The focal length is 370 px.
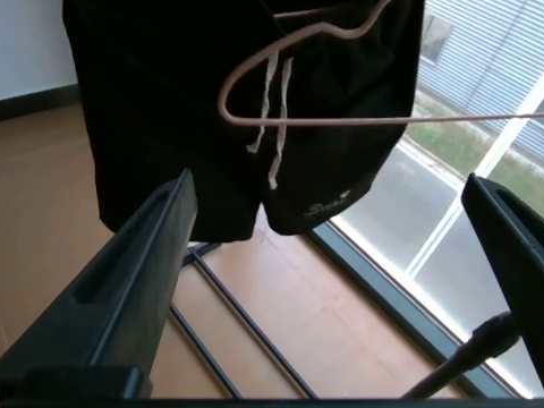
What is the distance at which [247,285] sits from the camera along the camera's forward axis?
1.215 metres

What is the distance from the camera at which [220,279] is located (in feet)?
4.004

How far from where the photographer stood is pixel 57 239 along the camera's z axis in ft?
4.192

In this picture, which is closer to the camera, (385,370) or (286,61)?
(286,61)

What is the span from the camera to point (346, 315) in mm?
1166

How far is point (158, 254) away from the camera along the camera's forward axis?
0.114m

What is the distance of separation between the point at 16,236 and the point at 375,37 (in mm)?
1354

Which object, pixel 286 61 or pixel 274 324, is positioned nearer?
pixel 286 61

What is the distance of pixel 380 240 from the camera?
135.1 centimetres

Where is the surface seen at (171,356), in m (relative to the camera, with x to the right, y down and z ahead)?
(-0.281, 0.433, 1.055)

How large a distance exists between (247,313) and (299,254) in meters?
0.287

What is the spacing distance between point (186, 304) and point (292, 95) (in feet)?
3.119

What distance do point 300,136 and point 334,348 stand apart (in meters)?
0.879

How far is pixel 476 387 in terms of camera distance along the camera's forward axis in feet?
3.469

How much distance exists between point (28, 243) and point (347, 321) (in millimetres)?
1072

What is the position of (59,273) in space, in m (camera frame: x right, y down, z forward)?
(-0.663, 0.219, 1.195)

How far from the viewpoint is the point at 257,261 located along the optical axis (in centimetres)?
127.7

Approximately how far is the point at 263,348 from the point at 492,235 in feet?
3.464

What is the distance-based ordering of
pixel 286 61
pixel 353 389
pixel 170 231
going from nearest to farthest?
pixel 170 231 < pixel 286 61 < pixel 353 389

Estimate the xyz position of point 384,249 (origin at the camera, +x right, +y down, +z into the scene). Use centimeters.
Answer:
(42.8, 17.4, 134.6)

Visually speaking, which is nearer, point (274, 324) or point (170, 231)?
point (170, 231)

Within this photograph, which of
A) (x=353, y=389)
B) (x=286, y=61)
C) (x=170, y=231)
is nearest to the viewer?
(x=170, y=231)

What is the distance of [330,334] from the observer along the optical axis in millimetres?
1122
